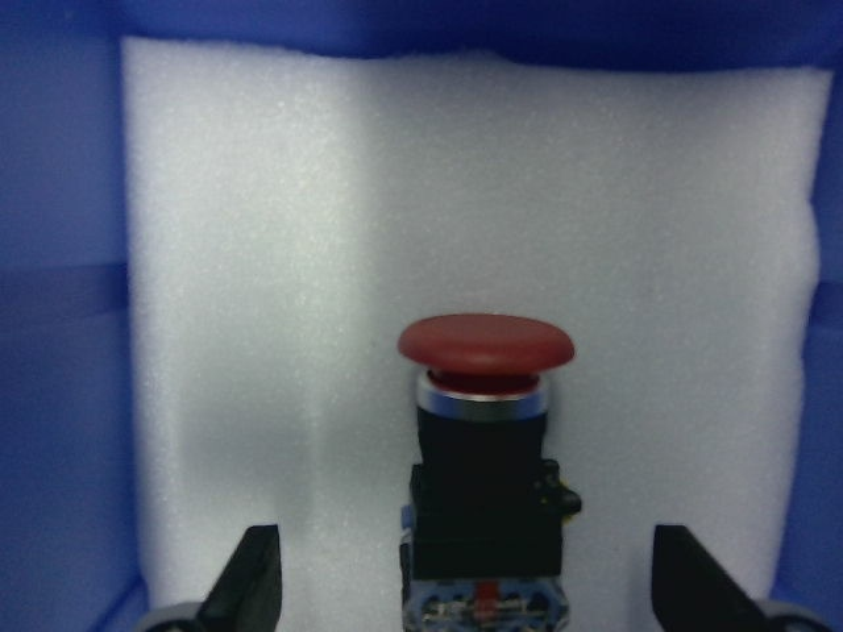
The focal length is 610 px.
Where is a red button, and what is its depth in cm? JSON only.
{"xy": [466, 345], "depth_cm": 12.4}
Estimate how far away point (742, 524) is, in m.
0.164
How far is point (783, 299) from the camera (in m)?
0.156
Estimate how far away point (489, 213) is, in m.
0.153
